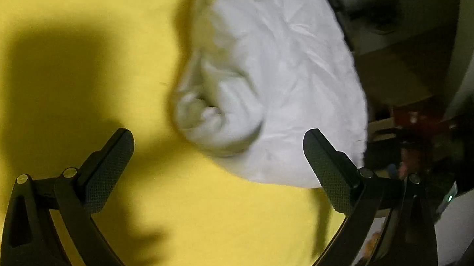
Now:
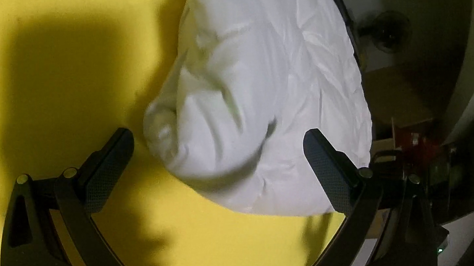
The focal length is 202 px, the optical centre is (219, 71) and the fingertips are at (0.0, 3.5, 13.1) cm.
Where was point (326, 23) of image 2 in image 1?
[314, 12]
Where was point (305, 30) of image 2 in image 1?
[292, 23]
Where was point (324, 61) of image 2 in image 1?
[312, 47]
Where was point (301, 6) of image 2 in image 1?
[289, 1]
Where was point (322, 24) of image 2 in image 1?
[309, 14]
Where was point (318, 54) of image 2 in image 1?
[306, 42]
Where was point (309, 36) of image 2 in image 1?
[297, 27]
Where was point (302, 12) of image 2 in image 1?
[290, 7]
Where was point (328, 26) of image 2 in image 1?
[315, 15]
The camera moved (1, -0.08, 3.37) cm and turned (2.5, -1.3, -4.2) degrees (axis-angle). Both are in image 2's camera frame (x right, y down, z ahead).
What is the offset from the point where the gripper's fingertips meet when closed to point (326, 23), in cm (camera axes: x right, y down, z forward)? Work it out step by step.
In image 1: (314, 12)
Lens distortion: too large to triangulate
Estimated depth ≈ 28.1 cm
Right of the camera ≈ 16.9 cm
Down from the camera ≈ -7.7 cm
From the fingertips = (right, down, depth) − fingertips = (16.9, -7.7, 28.1) − (0.0, 3.5, 13.1) = (16.9, -11.2, 15.0) cm
Would closing now pinch that exact spot? no
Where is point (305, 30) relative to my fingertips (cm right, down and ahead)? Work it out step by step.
In image 1: (292, 23)
Lens distortion: small
Corrected for the turn = (292, 23) rotated by (-2.5, 1.3, 4.2) degrees = (300, 37)
Shift in y = 37 − 30 = 7 px, too small to triangulate
Estimated depth ≈ 23.0 cm
Right of the camera ≈ 10.5 cm
Down from the camera ≈ -5.0 cm
From the fingertips = (right, down, depth) − fingertips = (10.5, -5.0, 23.0) − (0.0, 3.5, 13.1) = (10.5, -8.5, 9.9) cm
Would closing now pinch that exact spot? no
